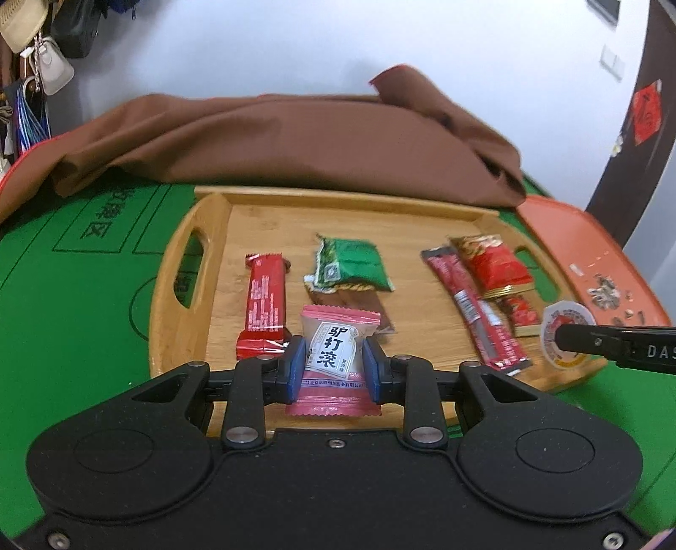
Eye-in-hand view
Q1. From the camera, how far is the point at (110, 345) in m?
A1. 0.184

Q2. I need to know: is the point at (114, 375) over 0.1 metres from the camera? Answer yes or no.
A2. Yes

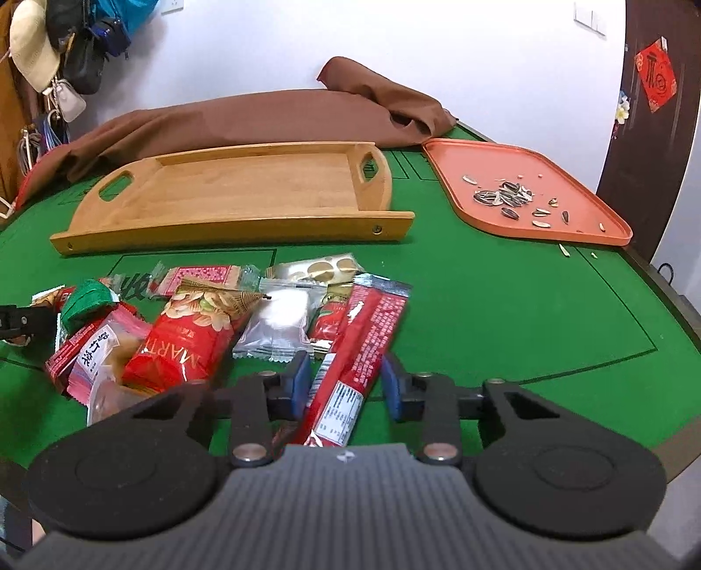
Q3. From the camera, how far is the point at (132, 234) in m?
A3. 0.256

Q4. I need to know: is the point at (317, 15) over 2 metres from the camera? Answer yes or no.
A4. No

